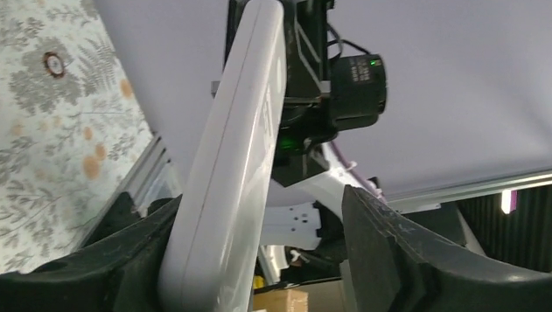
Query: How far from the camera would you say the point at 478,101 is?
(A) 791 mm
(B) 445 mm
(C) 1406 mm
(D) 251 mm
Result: A
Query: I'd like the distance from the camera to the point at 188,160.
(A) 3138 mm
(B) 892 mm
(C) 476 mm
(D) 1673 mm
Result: B
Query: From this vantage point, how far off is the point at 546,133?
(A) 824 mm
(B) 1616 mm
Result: A
